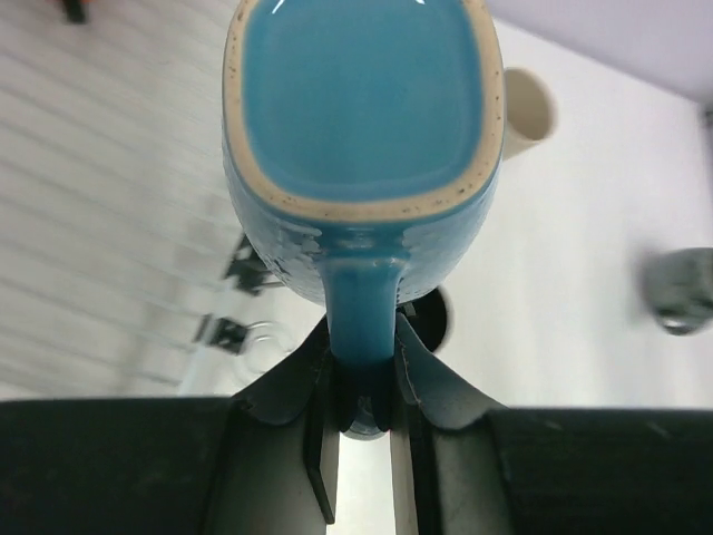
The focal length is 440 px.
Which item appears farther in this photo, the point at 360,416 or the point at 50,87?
the point at 50,87

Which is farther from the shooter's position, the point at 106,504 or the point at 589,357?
the point at 589,357

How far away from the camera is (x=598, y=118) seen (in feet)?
2.042

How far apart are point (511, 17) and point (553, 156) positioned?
0.198 meters

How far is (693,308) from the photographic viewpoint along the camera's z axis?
1.695 ft

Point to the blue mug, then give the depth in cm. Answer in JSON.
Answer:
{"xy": [362, 123], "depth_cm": 8.2}

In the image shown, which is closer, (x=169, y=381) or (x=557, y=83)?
(x=169, y=381)

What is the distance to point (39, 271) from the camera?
0.311 m

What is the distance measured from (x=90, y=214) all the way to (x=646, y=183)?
704 mm

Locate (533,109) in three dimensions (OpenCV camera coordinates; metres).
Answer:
(0.171, -0.159, 0.433)

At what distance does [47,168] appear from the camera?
32.5 cm

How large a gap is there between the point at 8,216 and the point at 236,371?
20.0cm

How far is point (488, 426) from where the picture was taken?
1.30 inches

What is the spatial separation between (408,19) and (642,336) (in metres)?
0.614

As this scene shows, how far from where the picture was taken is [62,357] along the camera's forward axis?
307 mm

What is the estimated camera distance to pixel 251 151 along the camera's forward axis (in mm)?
79

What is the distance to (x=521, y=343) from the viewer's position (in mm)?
480

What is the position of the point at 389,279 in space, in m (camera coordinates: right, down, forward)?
(0.006, 0.002, 0.089)
